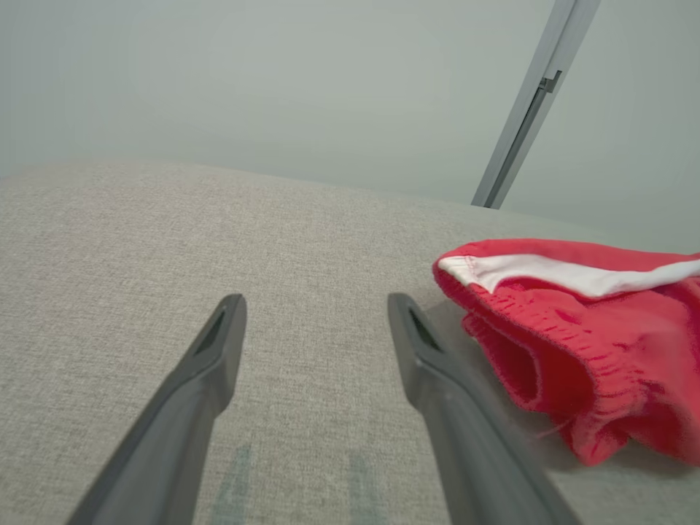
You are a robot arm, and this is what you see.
Of the slanted metal post at pixel [530, 110] and the point at [380, 421], the shallower in depth is the point at [380, 421].
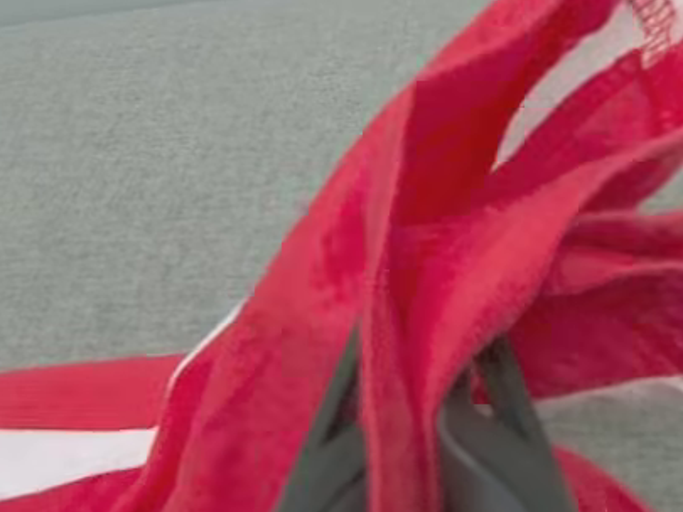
Of the point at [144, 293] and the point at [149, 51], the shallower in depth is the point at [144, 293].
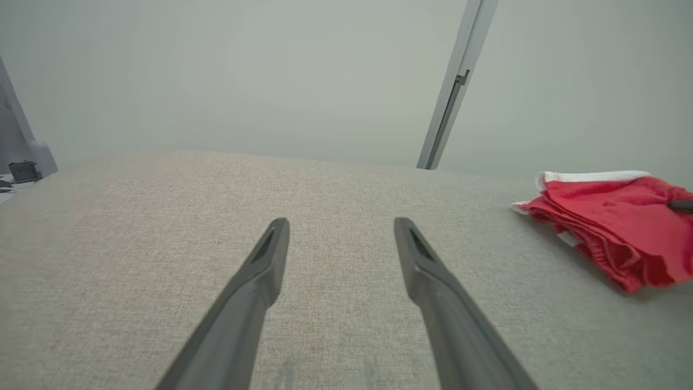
Of the garment at pixel [606, 216] and the point at [475, 17], the shallower in depth is the garment at pixel [606, 216].
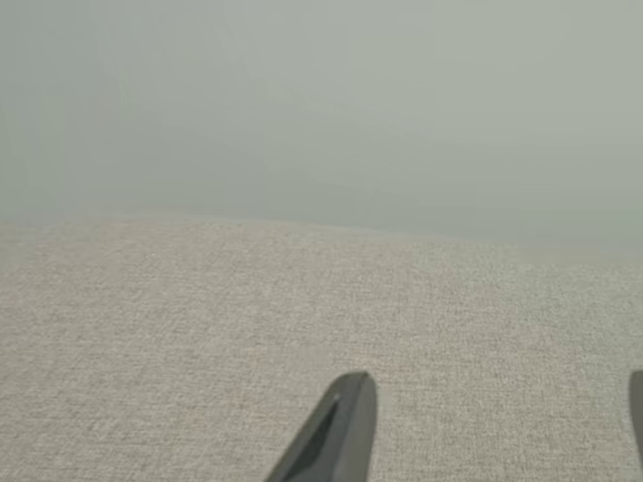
Of the point at [3, 444] and the point at [63, 98], the shallower in depth is the point at [3, 444].
